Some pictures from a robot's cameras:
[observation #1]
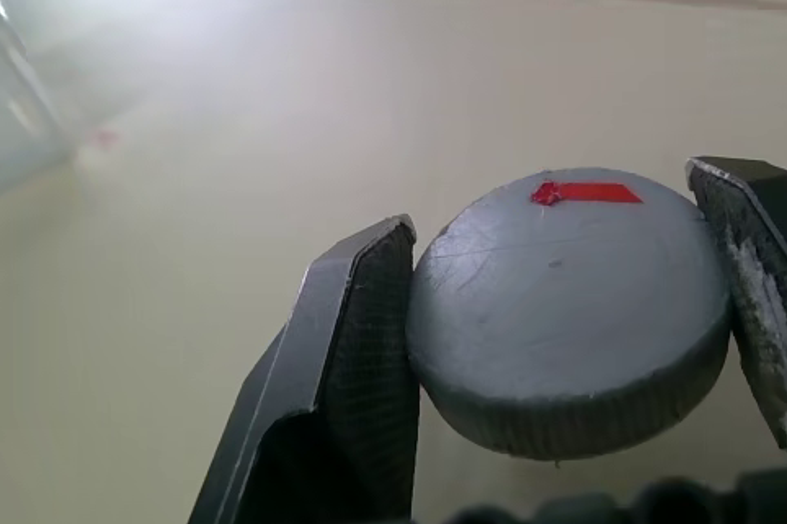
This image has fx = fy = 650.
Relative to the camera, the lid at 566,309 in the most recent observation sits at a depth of 8.2 centimetres.
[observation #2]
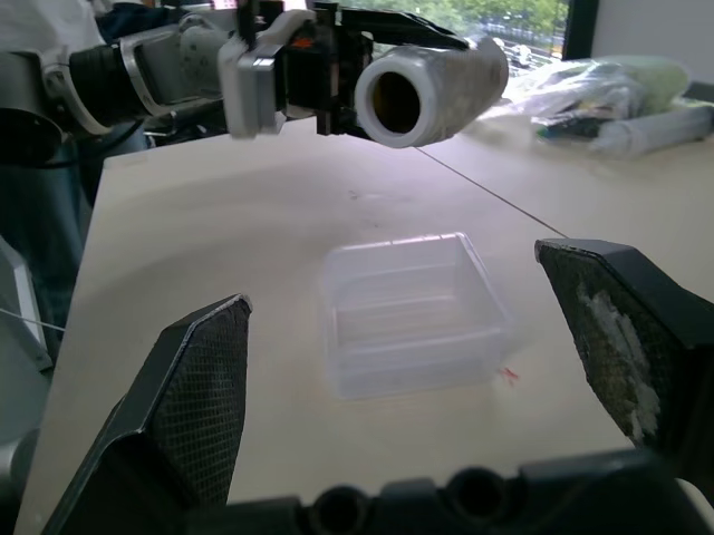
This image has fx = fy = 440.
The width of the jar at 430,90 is 4.4 centimetres.
